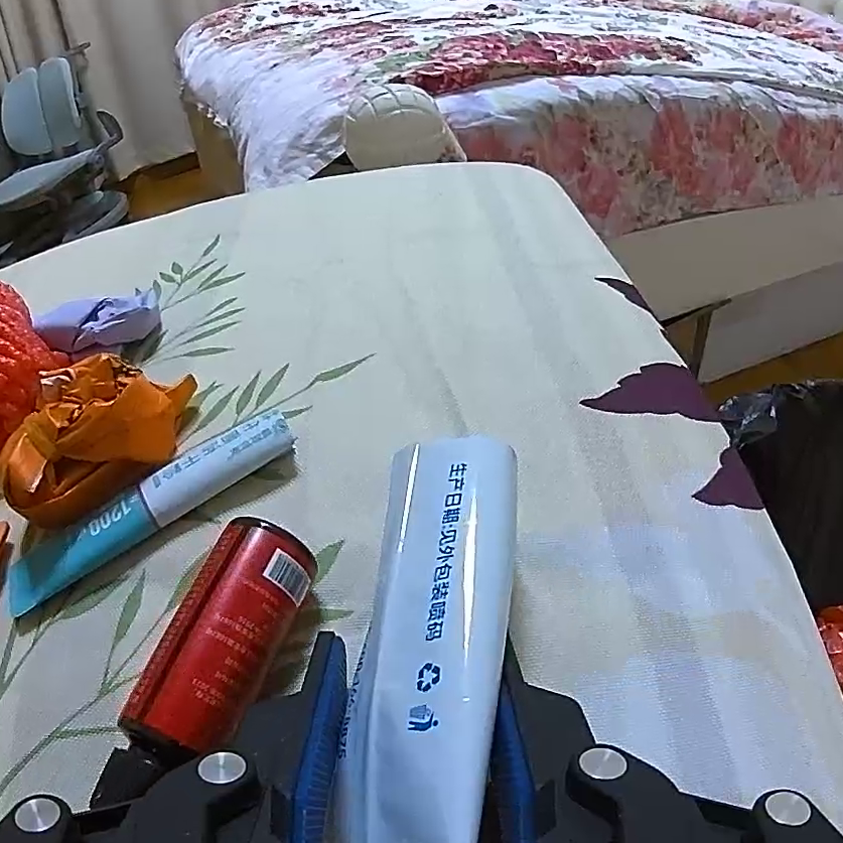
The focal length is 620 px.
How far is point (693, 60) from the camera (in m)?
0.629
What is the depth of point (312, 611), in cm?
13.8
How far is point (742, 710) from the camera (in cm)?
11.4
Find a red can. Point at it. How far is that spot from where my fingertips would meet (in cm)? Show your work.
Where the fingertips would meet: pixel (414, 667), depth: about 12.9 cm
Red can: pixel (207, 667), depth: about 11.1 cm
Ahead = object depth - fingertip depth = 11.1 - 12.9 = -1.8 cm
Right of the fingertips: about -4.0 cm
Down from the fingertips: about -0.4 cm
Distance = sqrt(ahead^2 + right^2 + down^2) = sqrt((-1.8)^2 + (-4.0)^2 + (-0.4)^2) = 4.4 cm
